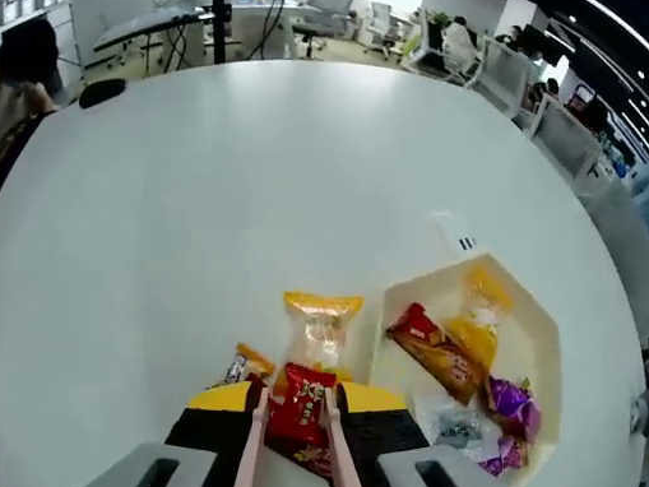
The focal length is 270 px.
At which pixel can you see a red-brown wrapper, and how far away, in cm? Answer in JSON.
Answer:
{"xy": [431, 349], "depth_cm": 16.3}

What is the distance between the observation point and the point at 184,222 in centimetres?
20.4

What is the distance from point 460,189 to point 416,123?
150 millimetres

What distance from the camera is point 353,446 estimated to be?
6.2 cm

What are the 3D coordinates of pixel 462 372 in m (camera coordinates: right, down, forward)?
(0.099, 0.088, 0.157)

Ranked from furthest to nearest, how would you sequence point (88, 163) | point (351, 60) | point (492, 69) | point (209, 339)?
point (351, 60) → point (492, 69) → point (88, 163) → point (209, 339)

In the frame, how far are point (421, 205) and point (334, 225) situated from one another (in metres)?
0.105

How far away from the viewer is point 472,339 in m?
0.168

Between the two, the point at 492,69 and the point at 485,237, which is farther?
the point at 492,69

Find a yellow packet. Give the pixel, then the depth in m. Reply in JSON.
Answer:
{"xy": [474, 327], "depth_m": 0.172}

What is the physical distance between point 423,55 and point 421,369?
225.3 cm

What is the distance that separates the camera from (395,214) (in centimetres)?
25.5

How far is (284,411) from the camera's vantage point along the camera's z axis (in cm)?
12.5

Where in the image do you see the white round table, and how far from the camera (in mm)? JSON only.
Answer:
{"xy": [204, 199], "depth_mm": 221}

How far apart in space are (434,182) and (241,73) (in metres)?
0.374

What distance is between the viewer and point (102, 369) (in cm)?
12.3

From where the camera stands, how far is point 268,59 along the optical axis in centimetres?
185.5

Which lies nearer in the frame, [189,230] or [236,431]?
[236,431]

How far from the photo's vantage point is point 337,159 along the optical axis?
0.286 meters

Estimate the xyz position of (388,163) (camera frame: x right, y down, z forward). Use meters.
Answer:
(0.076, -0.093, 0.302)
